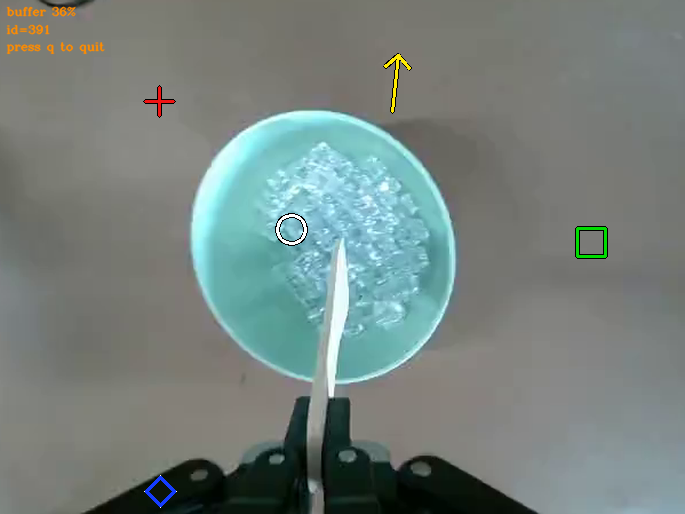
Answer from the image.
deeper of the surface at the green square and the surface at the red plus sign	surface at the red plus sign
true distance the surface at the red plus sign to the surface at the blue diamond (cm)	42
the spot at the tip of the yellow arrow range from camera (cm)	36
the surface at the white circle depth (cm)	38
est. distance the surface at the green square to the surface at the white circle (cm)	25
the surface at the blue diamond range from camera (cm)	10
